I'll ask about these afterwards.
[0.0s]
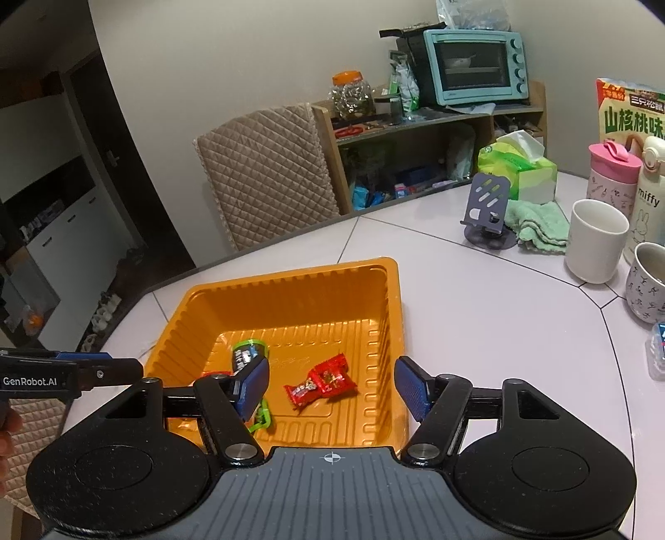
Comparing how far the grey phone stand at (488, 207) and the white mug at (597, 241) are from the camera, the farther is the grey phone stand.
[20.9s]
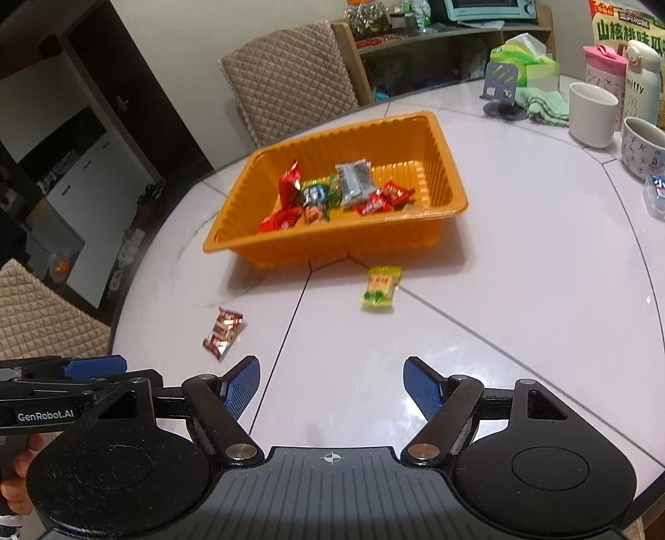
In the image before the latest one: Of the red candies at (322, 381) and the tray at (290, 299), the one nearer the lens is the red candies.
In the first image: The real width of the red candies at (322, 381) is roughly 0.034 m.
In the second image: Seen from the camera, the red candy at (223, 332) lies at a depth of 0.319 m.
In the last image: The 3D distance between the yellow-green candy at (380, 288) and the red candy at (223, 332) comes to 0.172 m.
